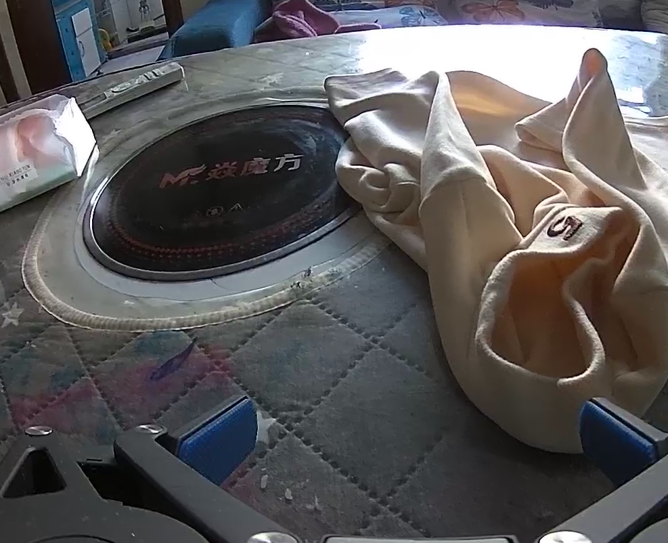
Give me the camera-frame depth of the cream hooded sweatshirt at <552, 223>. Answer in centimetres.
Looks like 22.3 cm.
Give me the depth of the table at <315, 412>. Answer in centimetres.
Looks like 20.7 cm.
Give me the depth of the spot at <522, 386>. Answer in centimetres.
Looks like 16.7 cm.
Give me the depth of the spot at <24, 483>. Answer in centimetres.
Looks like 7.9 cm.
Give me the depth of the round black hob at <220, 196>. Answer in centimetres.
Looks like 35.1 cm.
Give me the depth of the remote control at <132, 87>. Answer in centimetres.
Looks like 52.7 cm.
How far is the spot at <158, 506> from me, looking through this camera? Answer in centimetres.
Maybe 8.1 cm.
